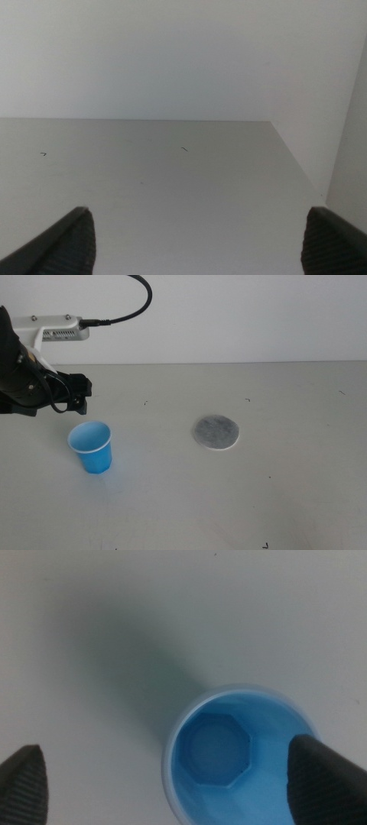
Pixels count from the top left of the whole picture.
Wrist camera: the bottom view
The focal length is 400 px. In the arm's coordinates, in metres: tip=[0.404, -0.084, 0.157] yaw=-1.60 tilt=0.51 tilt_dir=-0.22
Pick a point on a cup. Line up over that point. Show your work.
Cup: at (237, 755)
Where the gripper would land: (144, 746)
Offset right in the picture ≈ 0.057 m
Offset up in the picture ≈ -0.006 m
Picture right, in the arm's axes = (cos(yaw), sin(yaw)) = (cos(-1.60), sin(-1.60)) = (-0.029, -1.000)
Picture up, in the arm's axes = (-sin(yaw), cos(yaw)) = (1.000, -0.029)
Move = offset right · picture right + offset up · picture up = 0.057 · (-0.029, -1.000) + (-0.006) · (1.000, -0.029) = (-0.008, -0.057) m
Goal = tip + move = (0.404, -0.084) + (-0.008, -0.057) = (0.396, -0.141) m
Distance to move = √((-0.008)² + (-0.057)²) = 0.058 m
Lined up already (within 0.02 m)? 0.058 ≥ 0.02, so no
